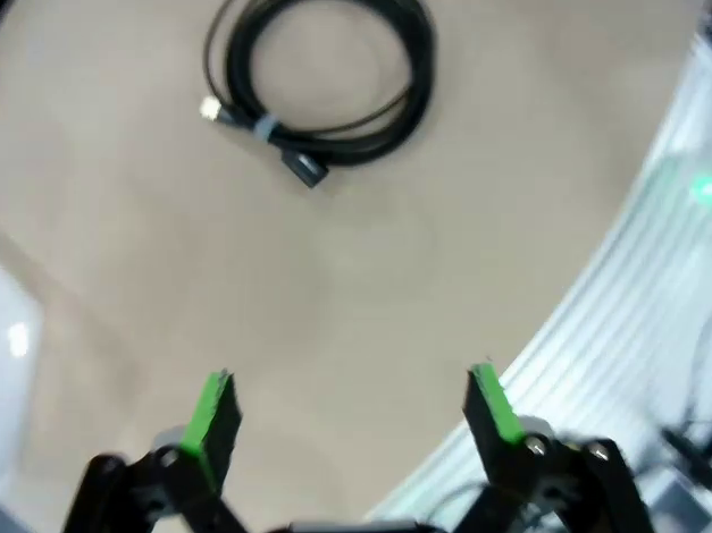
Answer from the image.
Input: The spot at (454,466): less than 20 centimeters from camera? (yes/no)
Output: No
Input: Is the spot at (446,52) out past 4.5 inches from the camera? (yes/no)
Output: Yes
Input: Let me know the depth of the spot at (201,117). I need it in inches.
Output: Roughly 10.8 inches
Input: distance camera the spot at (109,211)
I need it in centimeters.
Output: Roughly 28.5 centimeters
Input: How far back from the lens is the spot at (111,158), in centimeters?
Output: Roughly 27.7 centimeters
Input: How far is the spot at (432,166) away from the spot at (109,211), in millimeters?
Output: Roughly 251 millimeters
